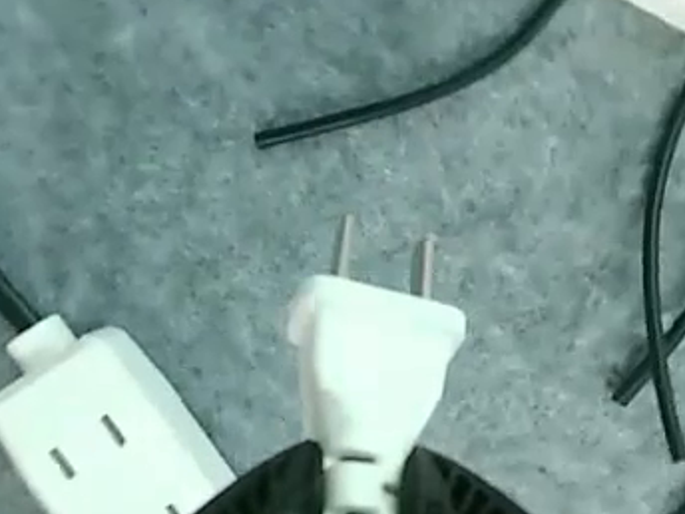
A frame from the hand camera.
Subtracting the depth of the white two-prong plug at x=371, y=355 from that of the white outlet socket at x=102, y=445 gives 0.048 metres.
The camera sees pixel x=6, y=234 at a depth of 0.191 metres.
From where the picture was taken, pixel x=660, y=158 is about 0.187 metres away.
Seen from the camera, pixel x=116, y=178 lies at a depth of 0.190 metres.
Seen from the camera, pixel x=389, y=114 lies at a depth of 0.184 metres.
In the real scene, the white outlet socket at x=102, y=445 and the white two-prong plug at x=371, y=355 are separated by 0.073 metres, point to point.
Relative to the camera, pixel x=249, y=405 sits at a depth of 0.195 metres.
Pixel x=486, y=413 sits 0.195 metres from the camera.
